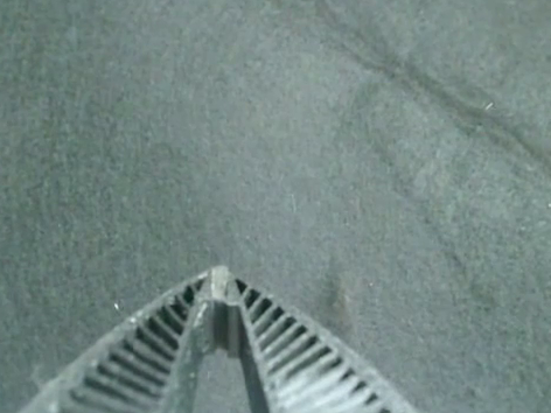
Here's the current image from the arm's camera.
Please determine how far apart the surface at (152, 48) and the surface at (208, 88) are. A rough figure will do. about 24 millimeters
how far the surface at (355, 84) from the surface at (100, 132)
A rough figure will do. about 87 millimeters
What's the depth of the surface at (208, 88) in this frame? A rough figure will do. about 177 millimeters
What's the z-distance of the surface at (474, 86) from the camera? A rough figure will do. about 189 millimeters
